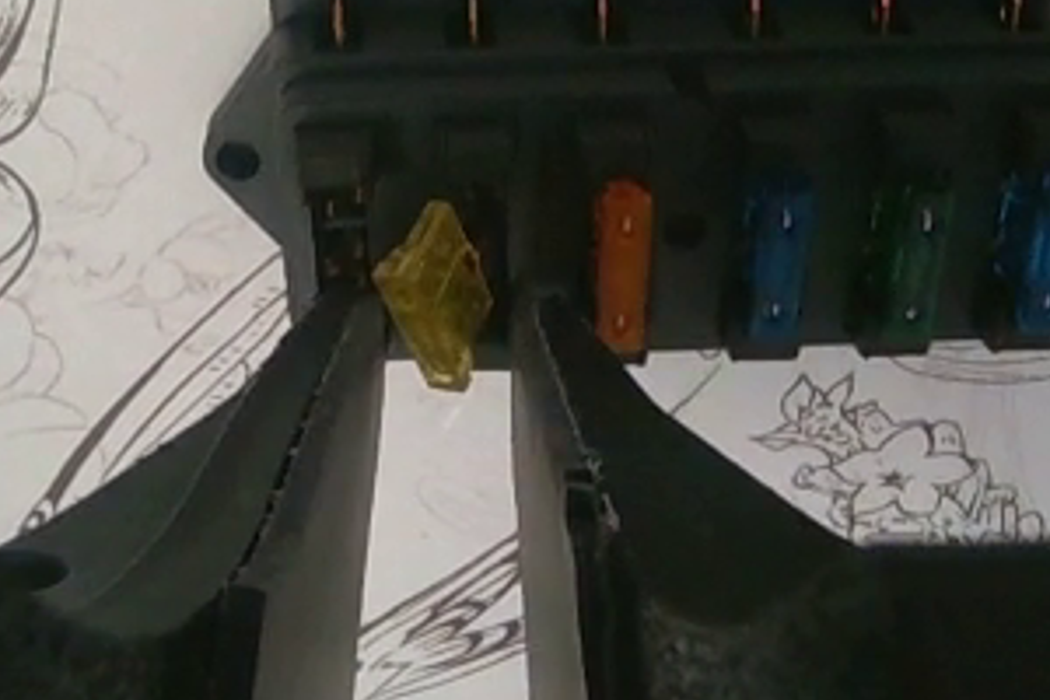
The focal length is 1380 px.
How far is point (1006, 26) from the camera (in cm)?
15.8
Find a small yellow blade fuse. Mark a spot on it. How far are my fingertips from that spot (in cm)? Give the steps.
Where the fingertips would meet: pixel (413, 321), depth: about 14.9 cm
Small yellow blade fuse: pixel (435, 295), depth: about 14.6 cm
Ahead = object depth - fingertip depth = 14.6 - 14.9 = -0.3 cm
Right of the fingertips: about 0.2 cm
Down from the fingertips: about -0.3 cm
Total distance = sqrt(ahead^2 + right^2 + down^2) = sqrt((-0.3)^2 + 0.2^2 + (-0.3)^2) = 0.5 cm
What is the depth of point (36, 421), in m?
0.20
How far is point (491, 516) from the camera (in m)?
0.21
